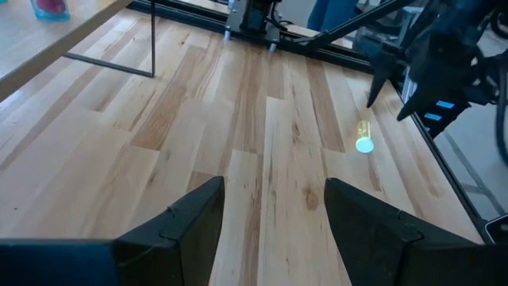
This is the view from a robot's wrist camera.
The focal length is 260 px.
Tell me the sideways distance I'd have to cover to line up with the white cap at (363, 142).
A) 17.3 cm to the right
B) 17.3 cm to the left
A)
Along the gripper's pointing direction, how far is the fingertip plane from the white cap at (363, 142)?
A) 15.8 cm
B) 127.5 cm
C) 31.7 cm
D) 63.6 cm
C)
